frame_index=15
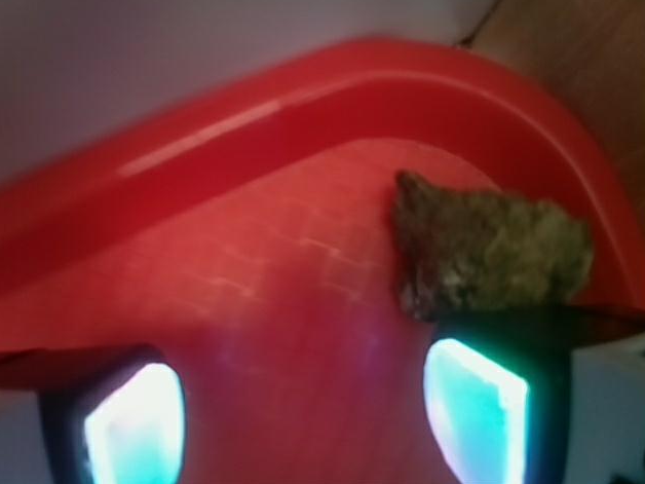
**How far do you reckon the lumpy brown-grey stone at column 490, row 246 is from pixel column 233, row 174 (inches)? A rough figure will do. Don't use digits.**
two inches

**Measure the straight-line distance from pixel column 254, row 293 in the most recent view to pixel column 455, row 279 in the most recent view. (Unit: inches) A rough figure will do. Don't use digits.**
two inches

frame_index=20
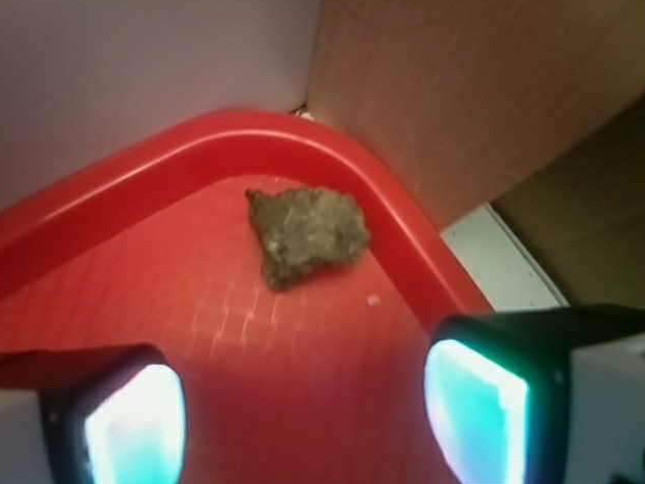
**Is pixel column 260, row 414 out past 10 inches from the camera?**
no

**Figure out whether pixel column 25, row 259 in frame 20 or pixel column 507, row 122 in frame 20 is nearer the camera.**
pixel column 507, row 122 in frame 20

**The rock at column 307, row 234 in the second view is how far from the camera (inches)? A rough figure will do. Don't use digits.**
four inches

